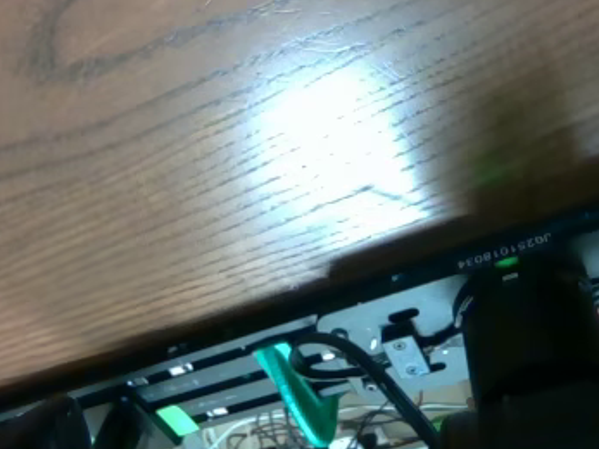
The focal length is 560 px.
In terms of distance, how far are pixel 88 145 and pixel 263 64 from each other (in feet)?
0.31

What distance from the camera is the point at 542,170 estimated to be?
25.0cm

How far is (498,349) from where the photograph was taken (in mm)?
223

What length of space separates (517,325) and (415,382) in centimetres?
9.1

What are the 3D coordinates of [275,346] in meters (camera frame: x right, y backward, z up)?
(-0.012, -0.299, -0.064)

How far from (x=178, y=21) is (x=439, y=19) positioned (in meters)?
0.11

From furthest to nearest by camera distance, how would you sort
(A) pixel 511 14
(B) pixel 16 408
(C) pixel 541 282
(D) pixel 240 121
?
(B) pixel 16 408 > (D) pixel 240 121 > (C) pixel 541 282 > (A) pixel 511 14

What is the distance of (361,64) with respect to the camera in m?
0.24

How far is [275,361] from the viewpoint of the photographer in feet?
0.99

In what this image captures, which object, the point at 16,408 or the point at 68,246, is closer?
the point at 68,246

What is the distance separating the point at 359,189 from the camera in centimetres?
26.8

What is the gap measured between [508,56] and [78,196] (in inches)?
8.47

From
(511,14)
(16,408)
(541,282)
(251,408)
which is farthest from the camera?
(16,408)

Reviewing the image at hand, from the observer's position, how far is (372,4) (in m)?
0.22

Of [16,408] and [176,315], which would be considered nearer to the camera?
[176,315]

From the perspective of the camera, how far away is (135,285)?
31.9 centimetres

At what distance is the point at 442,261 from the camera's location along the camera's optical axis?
0.898 ft

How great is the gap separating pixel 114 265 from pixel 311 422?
0.453 ft

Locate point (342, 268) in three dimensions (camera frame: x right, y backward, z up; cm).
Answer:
(2.3, -29.6, -2.3)

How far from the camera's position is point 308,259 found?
295 millimetres

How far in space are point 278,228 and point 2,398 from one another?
0.24 m

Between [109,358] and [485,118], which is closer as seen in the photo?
[485,118]

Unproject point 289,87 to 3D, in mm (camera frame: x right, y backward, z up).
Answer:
(-4, -246, 60)
